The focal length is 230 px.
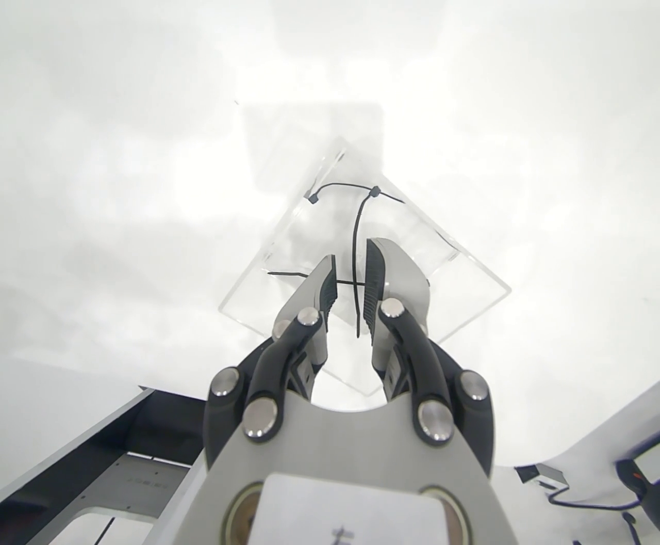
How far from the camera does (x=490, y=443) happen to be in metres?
0.061

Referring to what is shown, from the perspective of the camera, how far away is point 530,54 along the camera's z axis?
0.323 feet

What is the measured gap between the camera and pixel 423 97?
4.20 inches

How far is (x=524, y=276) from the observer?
147 mm

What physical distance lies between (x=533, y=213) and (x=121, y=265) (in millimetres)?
257

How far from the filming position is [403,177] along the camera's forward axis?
12.3 cm

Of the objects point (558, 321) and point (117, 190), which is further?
point (558, 321)

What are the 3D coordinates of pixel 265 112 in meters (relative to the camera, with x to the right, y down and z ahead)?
(-0.041, -0.069, 0.112)

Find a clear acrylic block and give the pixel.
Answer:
(459, 284)

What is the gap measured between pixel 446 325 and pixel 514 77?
0.145 meters

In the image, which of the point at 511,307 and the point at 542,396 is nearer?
the point at 511,307

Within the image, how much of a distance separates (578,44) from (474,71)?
4.3 centimetres

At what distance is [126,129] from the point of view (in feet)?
0.385

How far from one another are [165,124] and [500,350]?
0.256 metres

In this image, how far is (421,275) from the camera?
9.3 centimetres

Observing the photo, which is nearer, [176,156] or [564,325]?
[176,156]

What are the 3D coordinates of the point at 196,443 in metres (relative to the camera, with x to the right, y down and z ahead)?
(-0.349, 0.430, 0.525)

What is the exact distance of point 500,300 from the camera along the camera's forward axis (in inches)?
6.11
